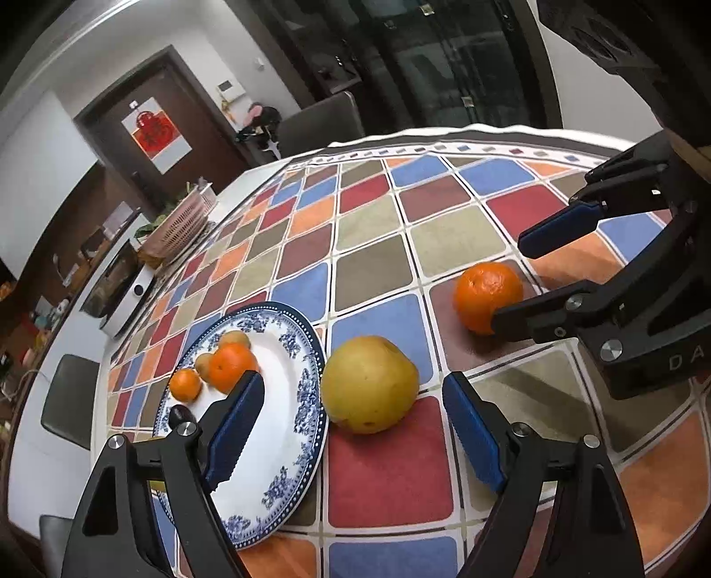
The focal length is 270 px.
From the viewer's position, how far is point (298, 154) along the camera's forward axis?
68.7cm

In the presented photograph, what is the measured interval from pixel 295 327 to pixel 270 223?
0.876ft

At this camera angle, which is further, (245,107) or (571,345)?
(245,107)

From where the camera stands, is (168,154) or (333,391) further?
(168,154)

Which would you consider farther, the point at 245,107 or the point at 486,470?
the point at 245,107

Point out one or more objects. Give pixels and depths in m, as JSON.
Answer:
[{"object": "pink basket", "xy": [178, 227], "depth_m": 0.560}, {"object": "orange", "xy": [487, 296], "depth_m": 0.124}, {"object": "blue-and-white plate", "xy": [285, 427], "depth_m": 0.161}, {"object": "yellow pear", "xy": [369, 385], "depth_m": 0.115}]

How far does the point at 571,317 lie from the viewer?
0.071 meters

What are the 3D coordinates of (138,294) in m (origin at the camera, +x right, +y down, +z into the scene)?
(-0.542, -0.020, 0.537)

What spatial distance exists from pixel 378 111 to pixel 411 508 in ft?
5.885

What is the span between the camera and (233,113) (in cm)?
167.9

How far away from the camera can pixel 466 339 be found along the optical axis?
0.148 m

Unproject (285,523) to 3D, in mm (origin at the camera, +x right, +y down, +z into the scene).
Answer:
(-40, 131, 120)

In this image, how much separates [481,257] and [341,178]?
29.0cm

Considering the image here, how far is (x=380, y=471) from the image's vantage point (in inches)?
4.83

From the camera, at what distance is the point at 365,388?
11.5 centimetres

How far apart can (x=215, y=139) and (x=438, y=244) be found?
2.431m

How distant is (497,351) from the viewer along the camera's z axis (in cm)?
13.4

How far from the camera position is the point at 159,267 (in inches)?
28.76
